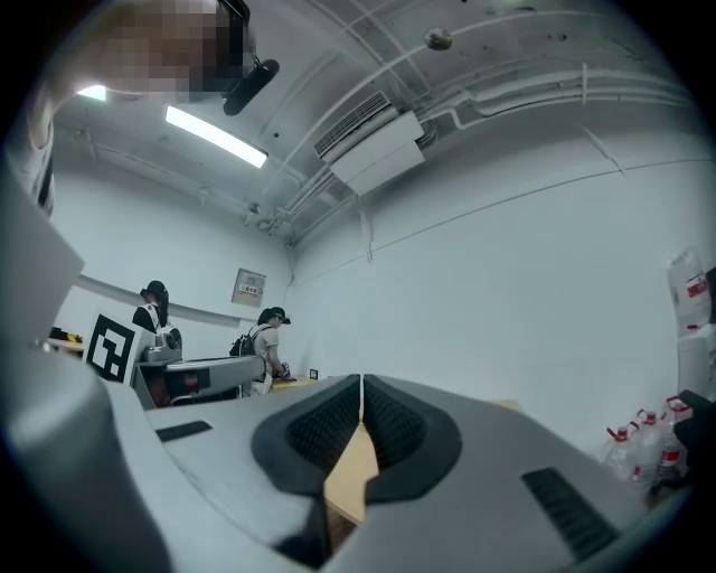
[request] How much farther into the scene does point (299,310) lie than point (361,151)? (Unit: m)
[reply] approximately 1.18 meters
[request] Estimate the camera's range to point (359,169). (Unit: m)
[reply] approximately 1.61 meters
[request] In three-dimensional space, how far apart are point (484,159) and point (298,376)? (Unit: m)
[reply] approximately 3.38 meters
